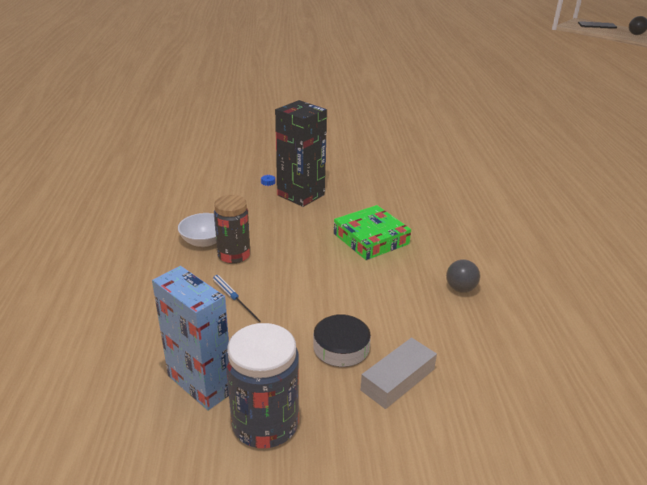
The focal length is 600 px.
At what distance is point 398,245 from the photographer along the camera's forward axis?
1.13 meters

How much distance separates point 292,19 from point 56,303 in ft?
6.45

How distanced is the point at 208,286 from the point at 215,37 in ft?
5.99

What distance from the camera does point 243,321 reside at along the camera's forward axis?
3.133 feet

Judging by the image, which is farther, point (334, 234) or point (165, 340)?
point (334, 234)

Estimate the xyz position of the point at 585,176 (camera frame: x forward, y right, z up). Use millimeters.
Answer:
(1409, 617, 155)

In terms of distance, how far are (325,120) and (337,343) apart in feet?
1.70

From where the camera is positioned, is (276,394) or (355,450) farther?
(355,450)

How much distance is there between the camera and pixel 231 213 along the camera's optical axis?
1.02 meters

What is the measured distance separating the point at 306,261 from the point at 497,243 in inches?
14.82

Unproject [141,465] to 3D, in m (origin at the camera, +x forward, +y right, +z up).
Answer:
(0.731, -0.223, -0.272)

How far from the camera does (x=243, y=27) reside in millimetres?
2470

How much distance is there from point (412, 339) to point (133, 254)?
1.783ft

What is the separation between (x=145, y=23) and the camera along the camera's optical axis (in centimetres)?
250.0

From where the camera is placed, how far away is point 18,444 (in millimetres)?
752

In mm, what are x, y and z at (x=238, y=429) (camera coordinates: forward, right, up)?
(746, -105, -233)

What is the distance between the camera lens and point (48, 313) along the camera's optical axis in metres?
0.96

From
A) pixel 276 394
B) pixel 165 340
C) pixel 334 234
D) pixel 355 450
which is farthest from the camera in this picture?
pixel 334 234

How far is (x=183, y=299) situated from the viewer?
727 mm

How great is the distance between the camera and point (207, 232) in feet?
3.81

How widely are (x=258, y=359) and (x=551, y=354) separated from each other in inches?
18.73

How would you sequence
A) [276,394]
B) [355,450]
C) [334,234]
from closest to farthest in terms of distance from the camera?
1. [276,394]
2. [355,450]
3. [334,234]
